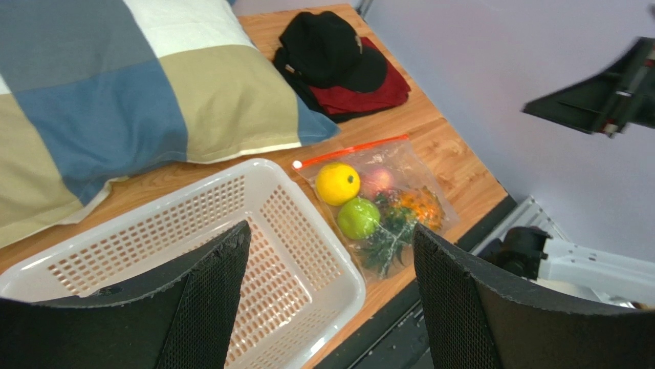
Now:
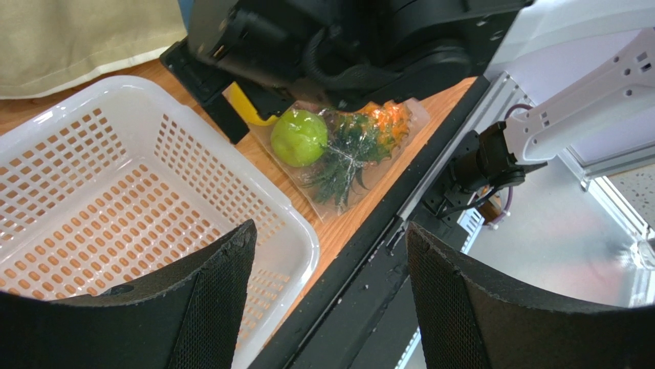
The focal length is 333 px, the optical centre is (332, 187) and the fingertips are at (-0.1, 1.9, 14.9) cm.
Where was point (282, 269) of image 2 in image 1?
[333, 307]
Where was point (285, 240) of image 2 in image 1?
[341, 285]
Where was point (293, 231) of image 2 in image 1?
[349, 279]
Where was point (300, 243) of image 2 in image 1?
[352, 288]
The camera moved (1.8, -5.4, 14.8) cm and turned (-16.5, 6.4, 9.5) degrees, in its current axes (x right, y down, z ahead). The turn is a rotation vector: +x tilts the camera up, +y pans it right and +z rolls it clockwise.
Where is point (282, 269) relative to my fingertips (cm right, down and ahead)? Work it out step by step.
Match in image 1: (333, 307)
Lens distortion: small
Corrected for the turn = (333, 307) rotated by (16.5, -6.4, -9.5) degrees = (308, 208)
Disparity in y = 208 - 269 = -61 px
Pixels from centre = 208 - 187 = 21 px
Depth = (focal length * move down - pixels from centre * move ahead) / disparity = (333 * (-5.4) - 21 * 14.8) / (-61) = (-1798.2 - 310.8) / (-61) = -2109 / (-61) = 34.6 cm
Right of the camera = (x - centre x) * depth / focal length = (282 - 332) * 34.6 / 333 = -5.2 cm
Down from the camera = (y - centre y) * depth / focal length = (269 - 187) * 34.6 / 333 = 8.5 cm
Offset = (right, down, depth) - fingertips = (-5.2, 8.5, 34.6) - (-0.1, 1.9, 14.9) = (-5.1, 6.6, 19.7) cm
If I closed now, would that point be between the fingertips? no
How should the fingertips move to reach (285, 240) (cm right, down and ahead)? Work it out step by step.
Match in image 1: (341, 285)
Lens distortion: small
Corrected for the turn = (341, 285) rotated by (16.5, -6.4, -9.5) degrees = (312, 187)
Disparity in y = 187 - 240 = -53 px
Pixels from centre = 187 - 187 = 0 px
Depth = (focal length * move down - pixels from centre * move ahead) / disparity = (333 * (-5.4) - 0 * 14.8) / (-53) = (-1798.2 - 0) / (-53) = -1798.2 / (-53) = 33.9 cm
Right of the camera = (x - centre x) * depth / focal length = (285 - 332) * 33.9 / 333 = -4.8 cm
Down from the camera = (y - centre y) * depth / focal length = (240 - 187) * 33.9 / 333 = 5.4 cm
Offset = (right, down, depth) - fingertips = (-4.8, 5.4, 33.9) - (-0.1, 1.9, 14.9) = (-4.7, 3.5, 19.0) cm
If I closed now, would that point be between the fingertips? no
